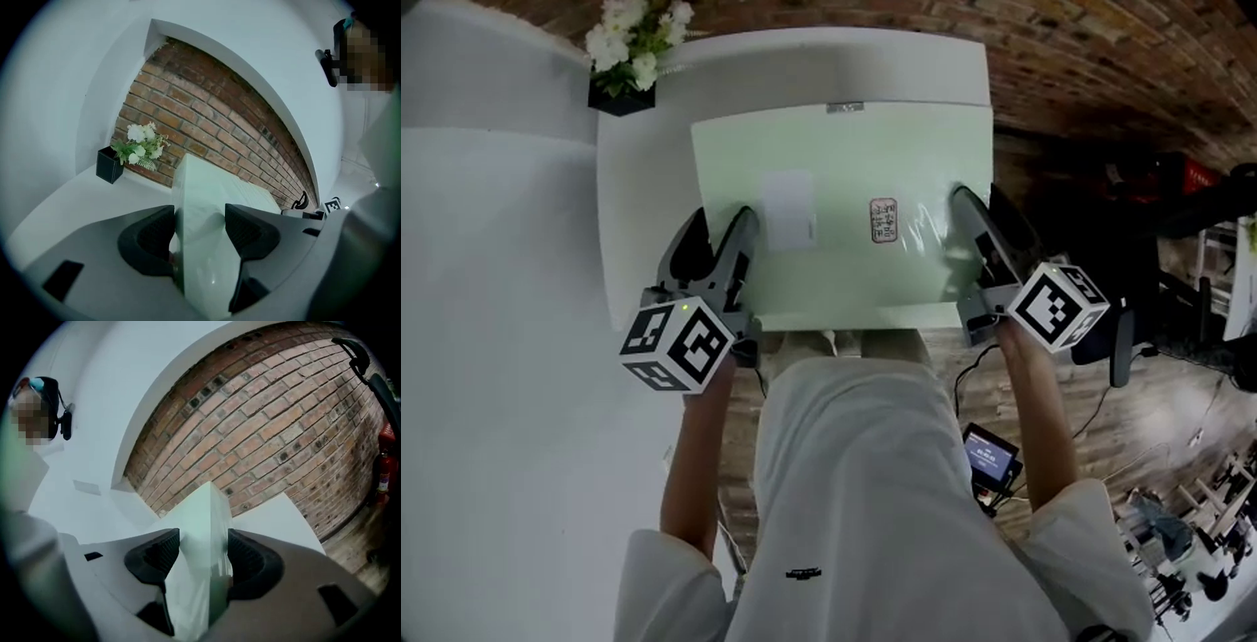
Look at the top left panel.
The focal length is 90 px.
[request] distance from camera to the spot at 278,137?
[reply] Looks like 21.4 in.
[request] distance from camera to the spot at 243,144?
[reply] Looks like 20.2 in.
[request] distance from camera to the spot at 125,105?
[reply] Looks like 13.5 in.
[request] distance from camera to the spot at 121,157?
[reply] Looks like 11.1 in.
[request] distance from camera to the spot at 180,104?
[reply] Looks like 15.5 in.
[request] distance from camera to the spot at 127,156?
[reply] Looks like 11.1 in.
